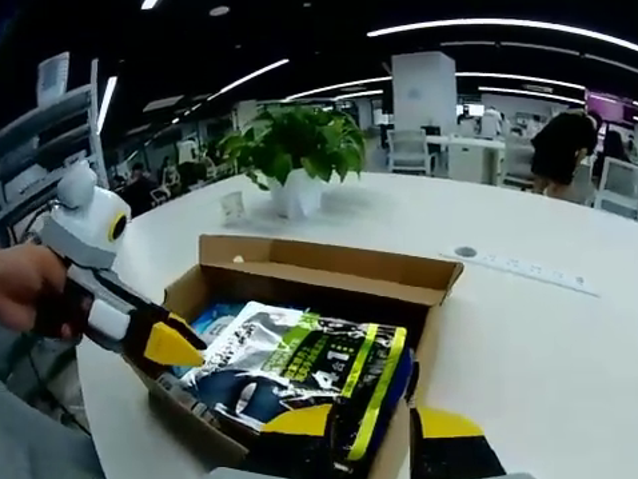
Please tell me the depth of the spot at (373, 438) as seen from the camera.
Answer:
4.7 inches
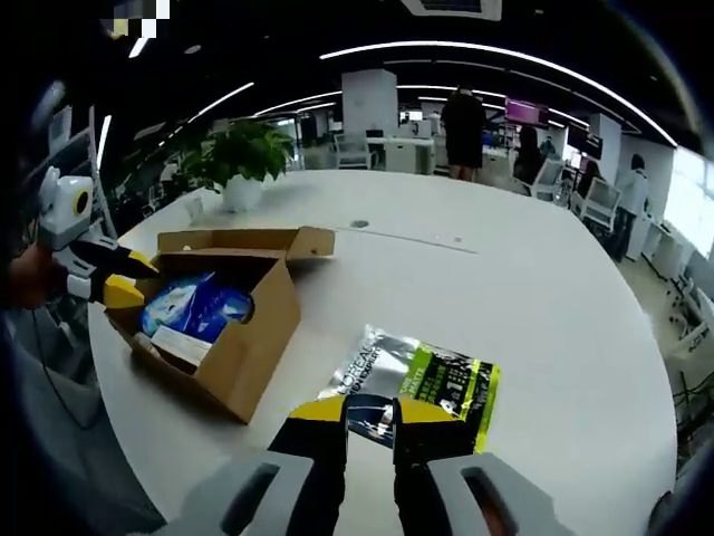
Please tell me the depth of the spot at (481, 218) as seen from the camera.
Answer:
21.2 inches
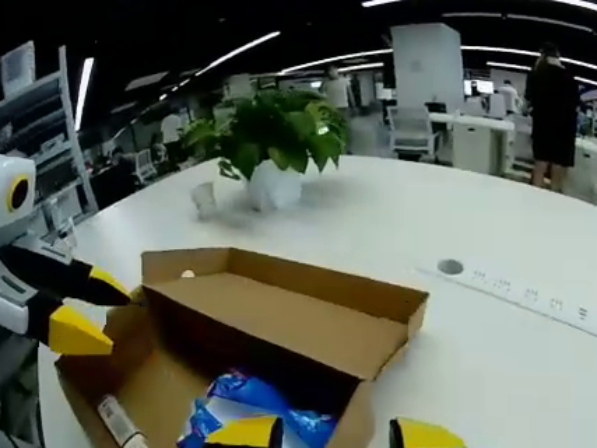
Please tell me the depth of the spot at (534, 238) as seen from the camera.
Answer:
16.8 inches
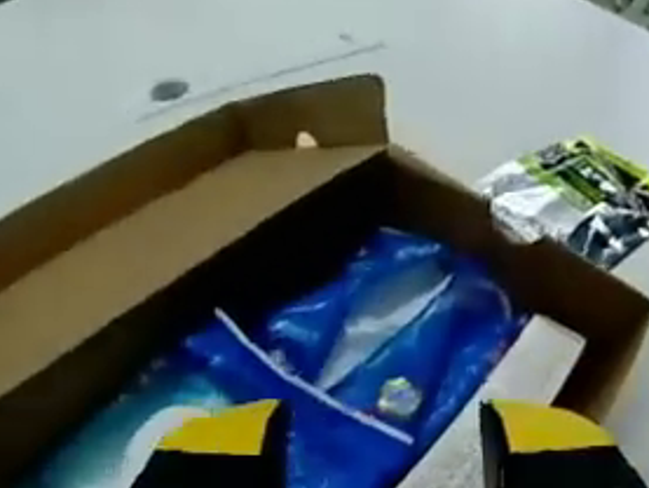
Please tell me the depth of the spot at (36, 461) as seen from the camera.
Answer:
6.9 inches
